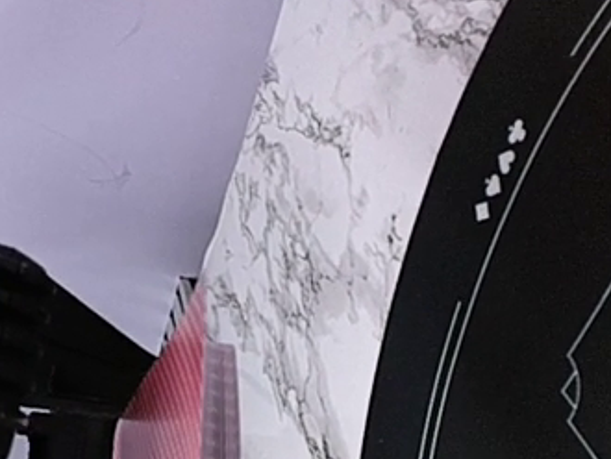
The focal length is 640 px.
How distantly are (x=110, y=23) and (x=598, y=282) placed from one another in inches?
17.75

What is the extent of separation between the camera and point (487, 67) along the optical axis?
24.3cm

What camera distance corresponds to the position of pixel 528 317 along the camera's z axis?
0.671ft

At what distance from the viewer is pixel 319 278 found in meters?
0.36

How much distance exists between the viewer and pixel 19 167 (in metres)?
0.54

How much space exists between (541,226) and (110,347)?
143mm

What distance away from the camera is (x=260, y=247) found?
17.91 inches

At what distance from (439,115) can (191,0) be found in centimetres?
31.9

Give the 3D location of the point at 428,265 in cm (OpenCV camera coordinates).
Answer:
(5.1, 1.4, 26.2)

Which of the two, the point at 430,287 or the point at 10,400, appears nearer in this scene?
the point at 10,400

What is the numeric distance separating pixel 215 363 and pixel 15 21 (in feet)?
1.49

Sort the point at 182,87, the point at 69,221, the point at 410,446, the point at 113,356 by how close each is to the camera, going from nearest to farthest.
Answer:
the point at 113,356 < the point at 410,446 < the point at 182,87 < the point at 69,221

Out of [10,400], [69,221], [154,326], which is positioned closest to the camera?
[10,400]

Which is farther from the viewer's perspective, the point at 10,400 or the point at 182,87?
the point at 182,87

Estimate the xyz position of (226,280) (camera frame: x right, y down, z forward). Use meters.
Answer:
(-0.063, 0.041, 0.511)

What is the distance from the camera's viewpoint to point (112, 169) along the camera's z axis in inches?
22.64

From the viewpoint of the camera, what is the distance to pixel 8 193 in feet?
1.82

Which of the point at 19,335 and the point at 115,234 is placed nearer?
the point at 19,335

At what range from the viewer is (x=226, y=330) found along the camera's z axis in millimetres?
492

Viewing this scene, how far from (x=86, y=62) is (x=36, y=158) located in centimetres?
10.4

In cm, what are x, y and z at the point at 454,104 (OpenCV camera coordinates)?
(6.4, -5.3, 26.5)

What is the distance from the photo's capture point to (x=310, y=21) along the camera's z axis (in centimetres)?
42.4

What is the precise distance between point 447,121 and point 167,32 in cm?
33.3
